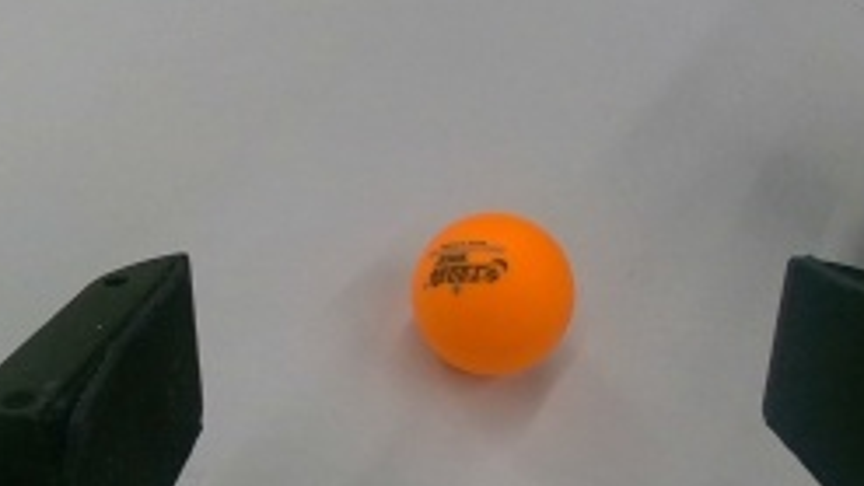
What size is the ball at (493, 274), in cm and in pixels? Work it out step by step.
True span ≈ 3.9 cm
Edges: (493, 211), (493, 375)
Span in the image = 375 - 211 = 164 px
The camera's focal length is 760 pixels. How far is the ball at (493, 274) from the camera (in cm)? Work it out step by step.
Depth = focal length * true span / span in the image = 760 * 3.9 / 164 = 18.1 cm
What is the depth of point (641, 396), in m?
0.205
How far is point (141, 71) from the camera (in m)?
0.247
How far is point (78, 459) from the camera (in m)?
0.070
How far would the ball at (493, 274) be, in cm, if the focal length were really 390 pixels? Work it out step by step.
Depth = focal length * true span / span in the image = 390 * 3.9 / 164 = 9.3 cm
